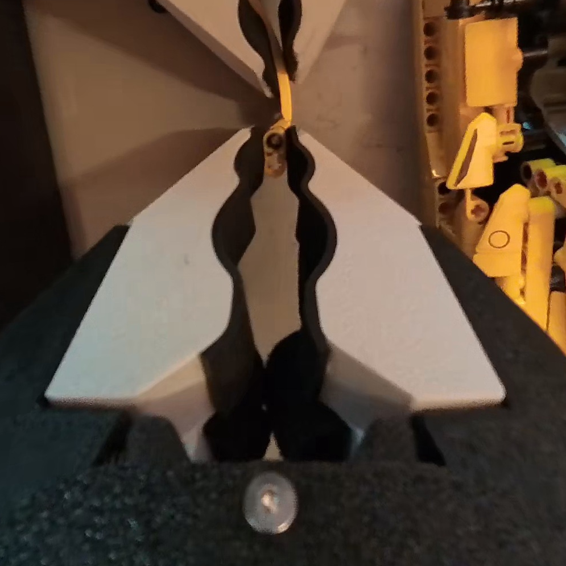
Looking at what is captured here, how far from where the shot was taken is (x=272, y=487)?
0.058 meters

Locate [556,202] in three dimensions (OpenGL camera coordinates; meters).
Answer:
(0.083, 0.027, -0.138)

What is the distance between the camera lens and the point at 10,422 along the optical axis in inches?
2.60

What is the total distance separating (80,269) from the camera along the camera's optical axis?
85 mm

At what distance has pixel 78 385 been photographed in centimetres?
7.0

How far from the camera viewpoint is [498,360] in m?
0.073

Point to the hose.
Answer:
(287, 99)

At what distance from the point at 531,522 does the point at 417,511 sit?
0.012 m

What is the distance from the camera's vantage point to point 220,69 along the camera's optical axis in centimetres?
15.0

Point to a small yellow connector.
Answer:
[275, 143]

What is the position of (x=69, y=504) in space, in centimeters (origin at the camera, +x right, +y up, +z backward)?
(-2.3, -2.2, -5.6)

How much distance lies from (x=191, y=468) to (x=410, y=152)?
0.149 m

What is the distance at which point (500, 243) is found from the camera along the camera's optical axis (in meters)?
0.143

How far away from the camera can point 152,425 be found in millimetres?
65
